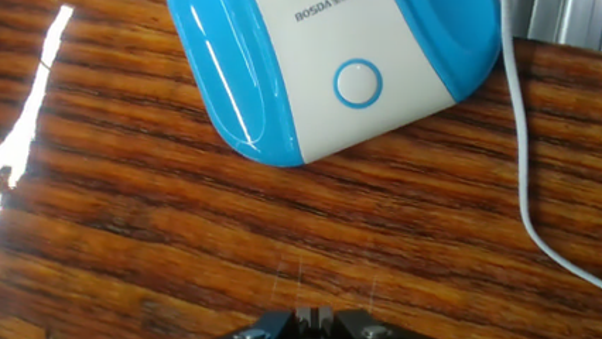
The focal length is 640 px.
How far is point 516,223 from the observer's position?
1.137 ft

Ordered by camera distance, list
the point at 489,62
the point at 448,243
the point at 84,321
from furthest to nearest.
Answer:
1. the point at 84,321
2. the point at 448,243
3. the point at 489,62

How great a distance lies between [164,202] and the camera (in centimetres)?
38.7

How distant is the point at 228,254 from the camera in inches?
14.93

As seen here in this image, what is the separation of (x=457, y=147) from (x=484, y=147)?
0.048 ft

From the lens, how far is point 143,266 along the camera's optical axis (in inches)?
15.36

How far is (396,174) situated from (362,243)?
0.144 ft

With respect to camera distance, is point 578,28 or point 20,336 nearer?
point 578,28

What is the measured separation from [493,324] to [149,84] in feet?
0.796

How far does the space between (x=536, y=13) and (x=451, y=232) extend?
130mm

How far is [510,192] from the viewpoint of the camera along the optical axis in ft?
1.138

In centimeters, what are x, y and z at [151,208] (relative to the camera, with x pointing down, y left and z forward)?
(2.3, 8.9, 38.9)

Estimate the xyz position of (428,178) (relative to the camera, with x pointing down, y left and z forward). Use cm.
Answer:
(0.5, -7.2, 35.5)

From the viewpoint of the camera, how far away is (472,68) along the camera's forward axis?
32.8 cm

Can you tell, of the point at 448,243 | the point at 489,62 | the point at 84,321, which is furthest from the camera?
the point at 84,321

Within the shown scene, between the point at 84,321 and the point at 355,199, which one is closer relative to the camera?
the point at 355,199

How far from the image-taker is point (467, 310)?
13.88 inches

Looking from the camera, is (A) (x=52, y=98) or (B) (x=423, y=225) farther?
(A) (x=52, y=98)

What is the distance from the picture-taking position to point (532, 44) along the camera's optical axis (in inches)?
13.54

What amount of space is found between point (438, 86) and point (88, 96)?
0.698 ft

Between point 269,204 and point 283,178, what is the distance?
0.017 metres

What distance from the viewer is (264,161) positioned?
1.169 feet

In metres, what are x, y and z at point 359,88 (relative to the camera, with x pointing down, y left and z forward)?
(-0.042, -0.031, 0.331)
